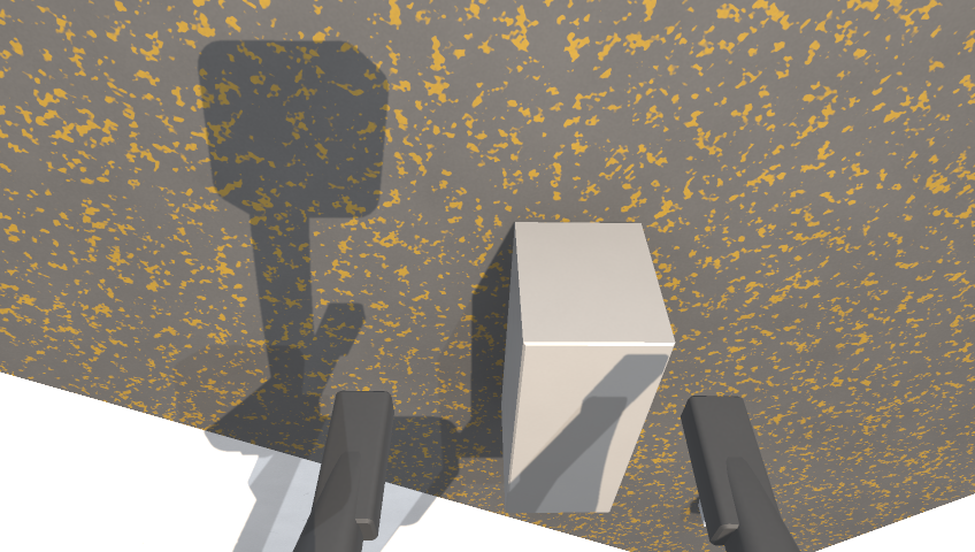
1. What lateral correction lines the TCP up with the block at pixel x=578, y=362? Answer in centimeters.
1.1 centimeters to the right
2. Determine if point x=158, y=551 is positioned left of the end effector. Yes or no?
yes
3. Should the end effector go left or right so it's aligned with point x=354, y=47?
left
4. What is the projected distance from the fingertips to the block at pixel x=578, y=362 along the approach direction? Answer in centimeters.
2.1 centimeters
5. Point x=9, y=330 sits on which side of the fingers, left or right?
left
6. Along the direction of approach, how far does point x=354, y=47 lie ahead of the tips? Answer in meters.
0.063 meters
